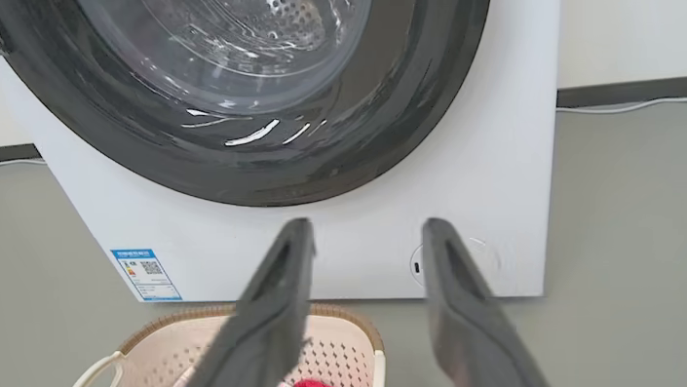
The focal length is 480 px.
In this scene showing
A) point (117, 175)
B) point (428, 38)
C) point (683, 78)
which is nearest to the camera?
point (428, 38)

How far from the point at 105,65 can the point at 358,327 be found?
1.219ft

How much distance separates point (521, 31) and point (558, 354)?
37.9 centimetres

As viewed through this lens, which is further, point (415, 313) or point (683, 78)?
point (683, 78)

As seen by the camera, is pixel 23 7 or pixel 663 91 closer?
pixel 23 7

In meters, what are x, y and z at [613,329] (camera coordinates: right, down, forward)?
(0.324, 0.164, 0.574)

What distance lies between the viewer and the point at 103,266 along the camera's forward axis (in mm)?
888

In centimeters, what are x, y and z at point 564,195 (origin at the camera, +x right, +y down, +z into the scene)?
(35.6, 0.4, 76.0)

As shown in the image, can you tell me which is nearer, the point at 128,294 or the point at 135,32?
the point at 135,32

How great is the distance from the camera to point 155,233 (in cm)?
66.1

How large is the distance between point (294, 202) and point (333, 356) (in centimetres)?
17.3

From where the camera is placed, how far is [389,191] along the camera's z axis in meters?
0.548

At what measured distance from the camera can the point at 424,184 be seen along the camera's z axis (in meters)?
0.535

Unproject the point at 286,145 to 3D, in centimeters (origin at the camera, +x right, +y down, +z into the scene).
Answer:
(-5.9, -5.0, 49.8)

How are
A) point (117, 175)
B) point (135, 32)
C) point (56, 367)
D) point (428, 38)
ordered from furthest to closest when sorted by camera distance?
point (56, 367) > point (117, 175) > point (135, 32) > point (428, 38)

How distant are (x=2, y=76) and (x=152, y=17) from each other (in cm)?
18.9

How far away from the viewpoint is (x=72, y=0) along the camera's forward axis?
459 mm

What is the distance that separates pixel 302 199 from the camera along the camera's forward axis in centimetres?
54.1

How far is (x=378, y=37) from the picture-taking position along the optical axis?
41.4cm

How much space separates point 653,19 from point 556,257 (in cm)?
51.4

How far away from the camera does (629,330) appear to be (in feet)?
1.868

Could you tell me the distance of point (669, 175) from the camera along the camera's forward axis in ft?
2.422

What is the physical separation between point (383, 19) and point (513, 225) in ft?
0.950
